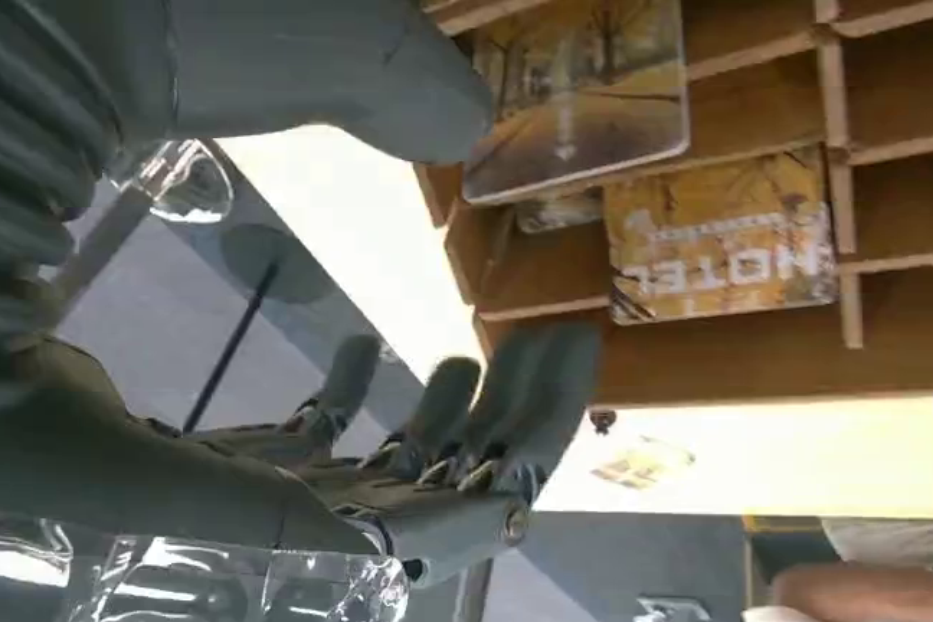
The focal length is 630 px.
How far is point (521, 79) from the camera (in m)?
0.155
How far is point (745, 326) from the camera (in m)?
0.176
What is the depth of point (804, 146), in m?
0.146
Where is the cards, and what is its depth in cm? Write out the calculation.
Pixel: (722, 238)
Opposite edges: (608, 250), (830, 225)
Size in pixels = √((830 - 608)² + (250 - 225)²) = 223 px
Physical size ≈ 5.3 cm
Distance from the camera = focal length · physical size / size in pixels = 630 · 5.3 / 223 = 15.0 cm
